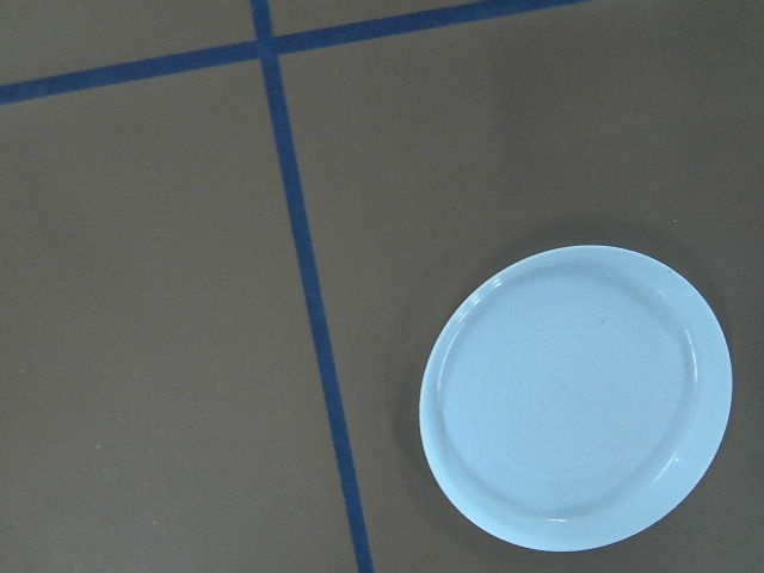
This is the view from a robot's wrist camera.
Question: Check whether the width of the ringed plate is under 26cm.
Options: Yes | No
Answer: Yes

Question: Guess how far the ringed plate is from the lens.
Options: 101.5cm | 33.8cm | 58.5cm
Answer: 33.8cm

